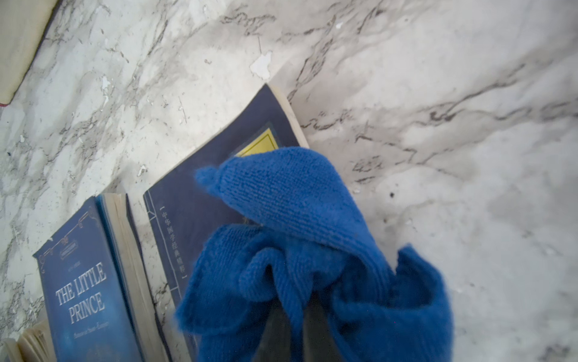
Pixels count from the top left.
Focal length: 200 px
| the surface at (502, 176) to the surface at (217, 128) straight line | 14.9 centimetres. |
| the surface at (49, 30) camera depth | 22.4 centimetres. |
| nearest pick (the surface at (299, 305), the surface at (217, 128)) | The surface at (299, 305). |
| distance from camera to the surface at (365, 178) | 10.2 centimetres. |
| the surface at (482, 86) z-depth | 8.5 centimetres. |
| distance from camera to the surface at (526, 113) | 8.0 centimetres. |
| the surface at (502, 176) camera range | 8.2 centimetres. |
